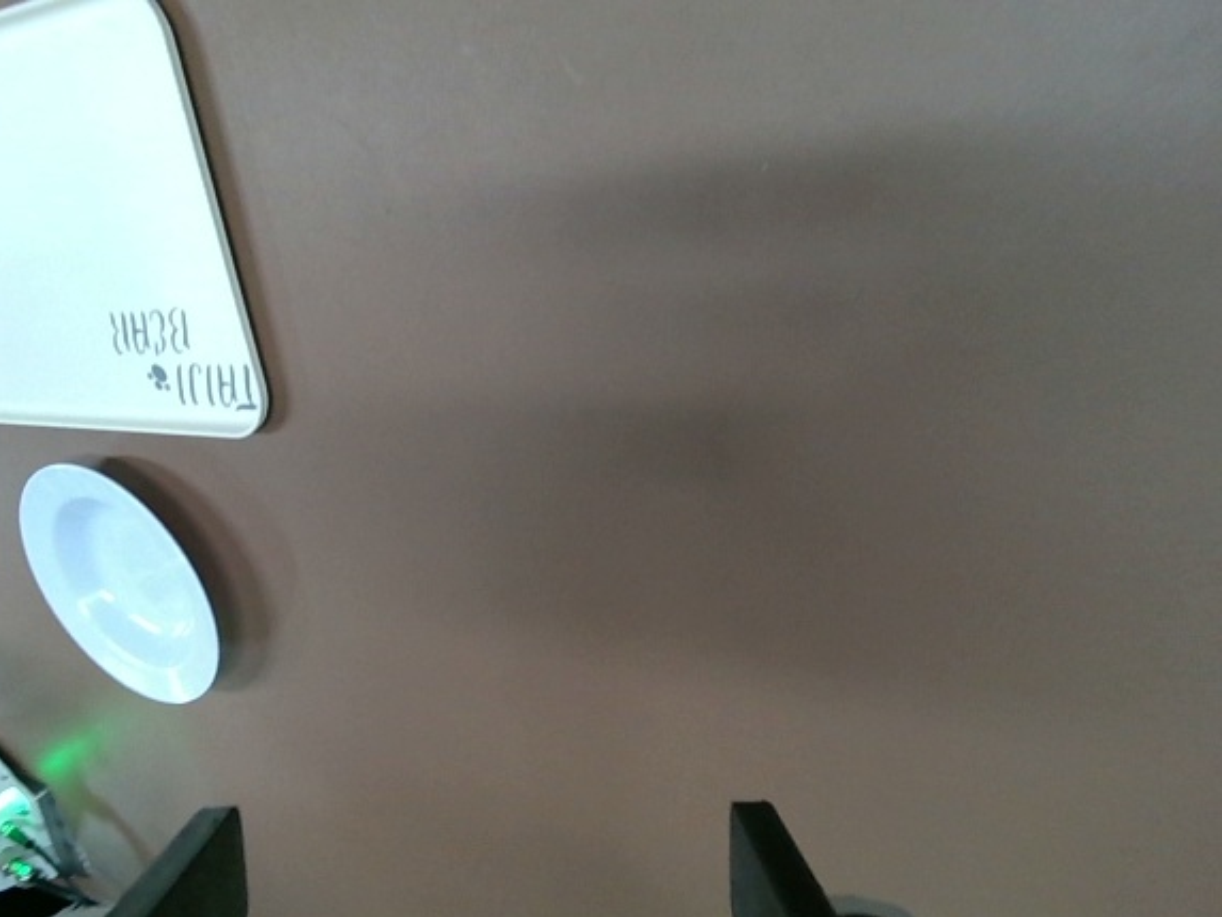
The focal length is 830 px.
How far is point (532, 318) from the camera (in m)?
0.425
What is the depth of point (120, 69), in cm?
47.6
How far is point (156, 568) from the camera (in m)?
0.669
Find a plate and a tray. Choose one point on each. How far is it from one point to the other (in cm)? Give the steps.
Plate: at (116, 576), depth ≈ 70.3 cm
Tray: at (39, 201), depth ≈ 55.6 cm
Offset across the image ≈ 26.7 cm
Depth offset = 70.3 - 55.6 = 14.7 cm
Distance = √(offset across the image² + depth offset²) = √(26.7² + 14.7²) = 30.5 cm
